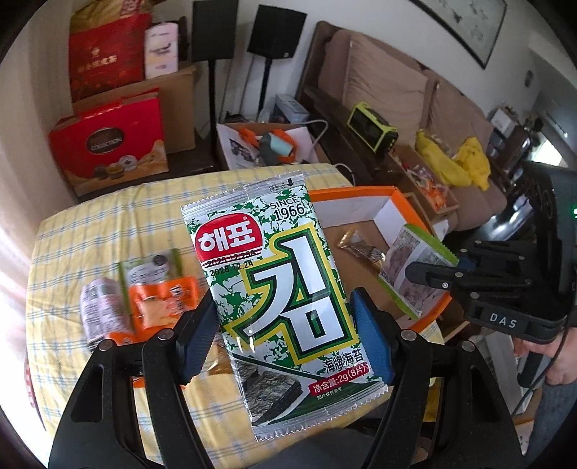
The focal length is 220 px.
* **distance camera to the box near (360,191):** 0.281 meters
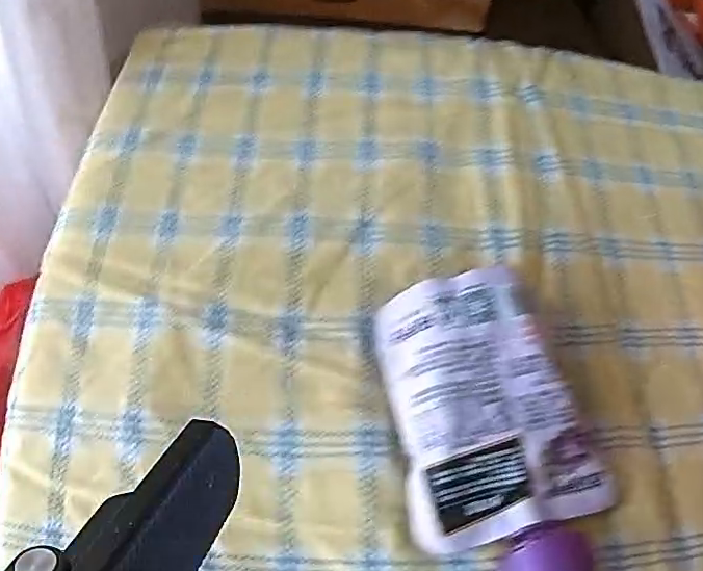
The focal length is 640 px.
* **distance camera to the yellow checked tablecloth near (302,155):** 0.298 meters
